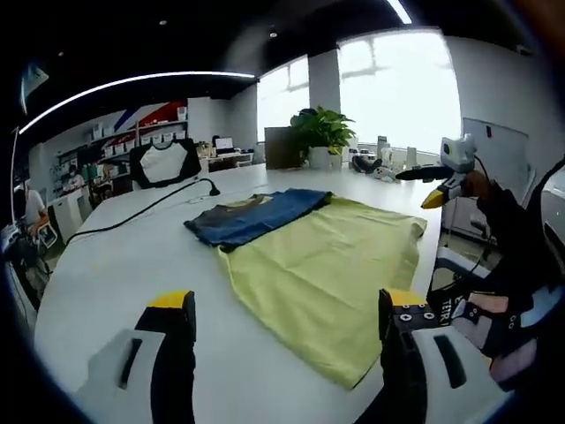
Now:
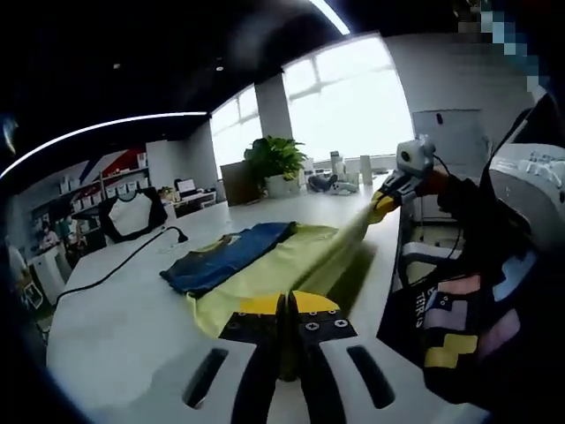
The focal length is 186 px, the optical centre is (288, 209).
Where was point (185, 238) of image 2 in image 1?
[217, 192]
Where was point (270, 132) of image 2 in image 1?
[320, 104]
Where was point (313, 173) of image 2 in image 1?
[358, 153]
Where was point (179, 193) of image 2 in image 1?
[216, 149]
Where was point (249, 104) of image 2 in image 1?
[300, 74]
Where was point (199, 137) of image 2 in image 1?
[243, 99]
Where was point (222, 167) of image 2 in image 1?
[266, 129]
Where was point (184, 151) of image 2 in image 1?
[226, 110]
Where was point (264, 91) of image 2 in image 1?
[317, 64]
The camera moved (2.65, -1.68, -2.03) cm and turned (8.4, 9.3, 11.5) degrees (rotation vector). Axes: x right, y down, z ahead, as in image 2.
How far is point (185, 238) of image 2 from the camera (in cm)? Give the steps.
Match in image 1: (217, 192)
Lens distortion: too large to triangulate
Depth ≈ 54.5 cm
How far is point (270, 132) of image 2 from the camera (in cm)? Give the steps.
Match in image 1: (320, 104)
Lens distortion: too large to triangulate
Depth ≈ 300.7 cm
